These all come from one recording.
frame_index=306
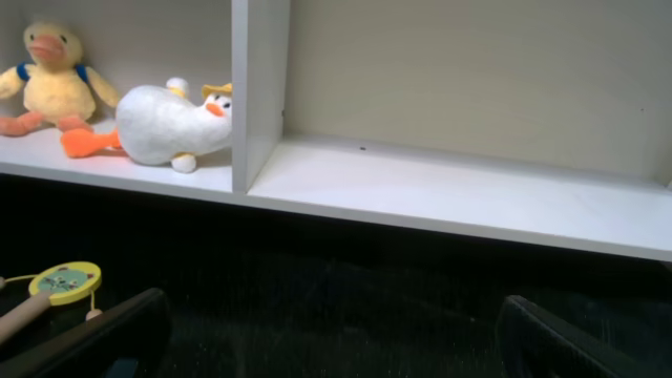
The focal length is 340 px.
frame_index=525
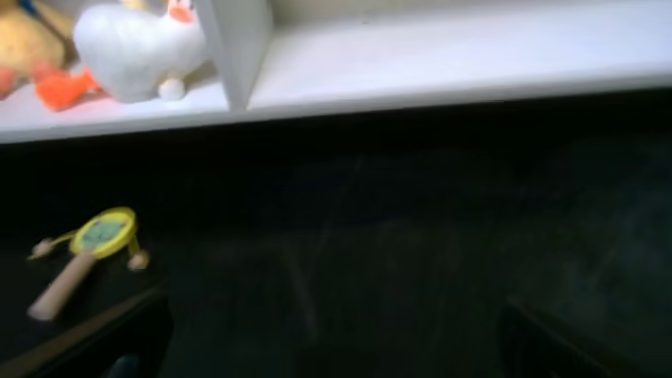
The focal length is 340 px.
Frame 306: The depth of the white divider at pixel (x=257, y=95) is 31 cm.
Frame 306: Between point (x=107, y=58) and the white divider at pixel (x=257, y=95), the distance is 26 cm.
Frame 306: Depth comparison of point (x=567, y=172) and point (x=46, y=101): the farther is point (x=567, y=172).
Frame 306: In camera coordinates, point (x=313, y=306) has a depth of 31 cm.
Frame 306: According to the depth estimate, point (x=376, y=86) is 45 cm from the camera.
